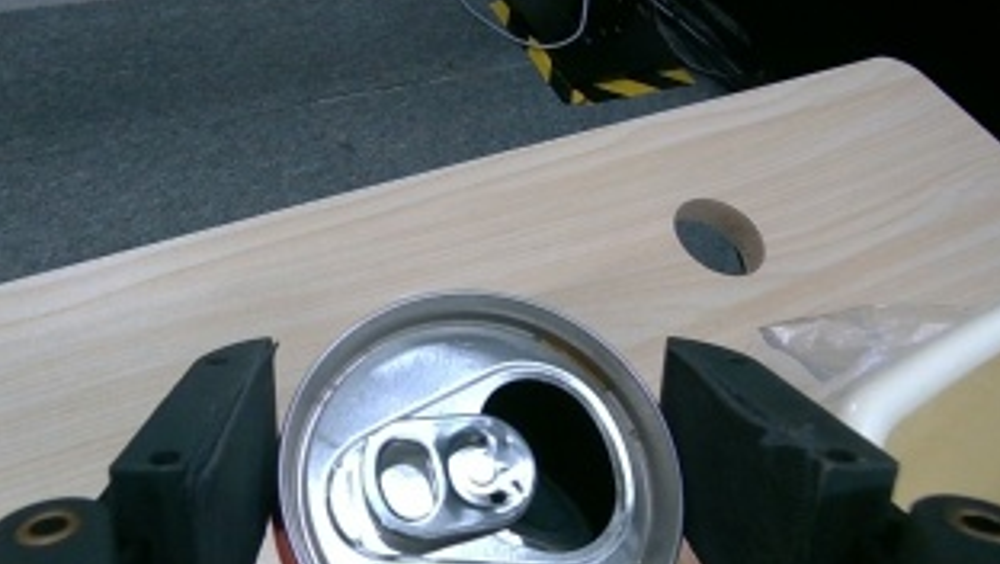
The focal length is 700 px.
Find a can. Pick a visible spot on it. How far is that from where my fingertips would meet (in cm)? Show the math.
Where the fingertips would meet: at (475, 389), depth ≈ 11.4 cm
Can: at (479, 511), depth ≈ 8.6 cm
Ahead = object depth - fingertip depth = 8.6 - 11.4 = -2.8 cm
Right of the fingertips ≈ -0.2 cm
Down from the fingertips ≈ 1.3 cm
Total distance = sqrt(ahead^2 + right^2 + down^2) = sqrt((-2.8)^2 + (-0.2)^2 + 1.3^2) = 3.1 cm
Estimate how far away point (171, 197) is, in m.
1.087
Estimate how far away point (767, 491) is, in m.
0.077
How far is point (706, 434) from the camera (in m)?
0.089
